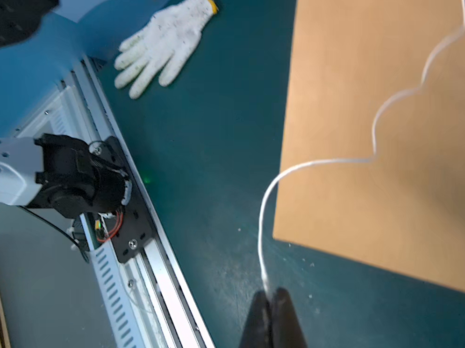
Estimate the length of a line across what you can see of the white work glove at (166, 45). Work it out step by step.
True size ≈ 22.6 cm
Edges: (117, 88), (209, 8)
Size in pixels = √((209 − 117)² + (88 − 8)²) = 122 px
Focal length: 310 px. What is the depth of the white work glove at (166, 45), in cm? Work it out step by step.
Distance from the camera = focal length × true size ÷ size in pixels = 310 × 22.6 ÷ 122 = 57.4 cm
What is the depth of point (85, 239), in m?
0.522
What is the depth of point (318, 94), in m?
0.182
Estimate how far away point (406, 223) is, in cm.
17.6
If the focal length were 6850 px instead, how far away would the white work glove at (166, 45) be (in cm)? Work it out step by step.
Distance from the camera = focal length × true size ÷ size in pixels = 6850 × 22.6 ÷ 122 = 1268.9 cm
